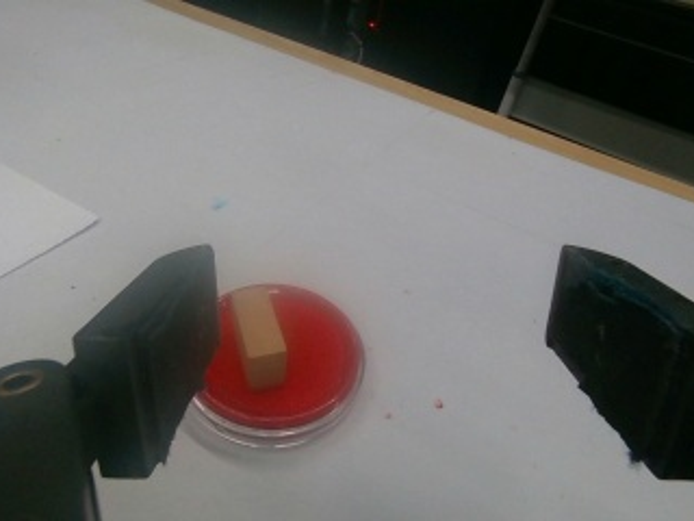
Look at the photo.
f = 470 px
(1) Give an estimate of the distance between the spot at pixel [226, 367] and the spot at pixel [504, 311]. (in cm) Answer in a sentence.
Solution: I'd say 16.0 cm.
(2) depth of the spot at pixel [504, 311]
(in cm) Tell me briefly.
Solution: Approximately 27.0 cm.
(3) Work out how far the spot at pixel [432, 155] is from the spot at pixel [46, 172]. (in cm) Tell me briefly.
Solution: Roughly 28.6 cm.
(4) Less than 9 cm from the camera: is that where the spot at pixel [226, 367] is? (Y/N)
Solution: N
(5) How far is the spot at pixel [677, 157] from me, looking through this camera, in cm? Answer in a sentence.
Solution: The spot at pixel [677, 157] sits about 151.4 cm away.
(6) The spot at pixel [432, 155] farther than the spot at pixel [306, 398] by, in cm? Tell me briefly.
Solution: About 21.3 cm.
